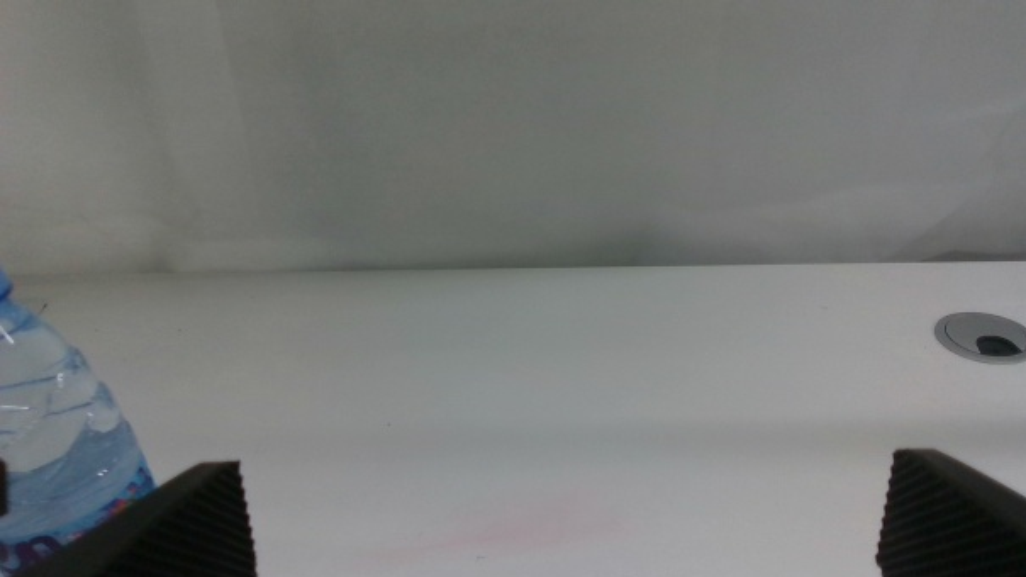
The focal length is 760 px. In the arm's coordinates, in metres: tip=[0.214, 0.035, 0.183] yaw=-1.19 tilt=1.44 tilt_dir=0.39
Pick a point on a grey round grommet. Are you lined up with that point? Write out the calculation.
Grey round grommet: at (977, 336)
Spot straight below the gripper: below the picture
Gap right in the picture ≈ 0.256 m
Gap up in the picture ≈ 0.328 m
Picture right, in the arm's axes = (cos(yaw), sin(yaw)) = (cos(-1.19), sin(-1.19)) = (0.372, -0.928)
Picture up, in the arm's axes = (-sin(yaw), cos(yaw)) = (0.928, 0.372)
Move = gap right * picture right + gap up * picture up = 0.256 * (0.372, -0.928) + 0.328 * (0.928, 0.372) = (0.400, -0.116) m
Target = tip + move = (0.214, 0.035) + (0.400, -0.116) = (0.614, -0.081) m
Length of the move = sqrt(0.400^2 + (-0.116)^2) = 0.416 m
Lined up (within 0.02 m)? 0.416 >= 0.02, so no
